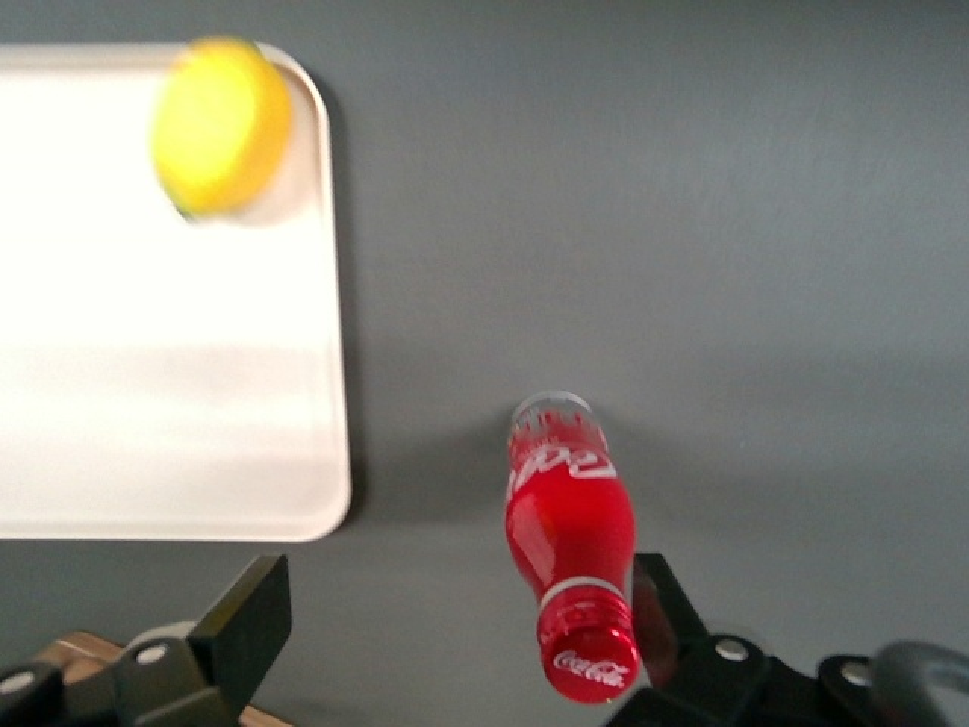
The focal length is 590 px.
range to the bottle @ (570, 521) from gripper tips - 5 centimeters
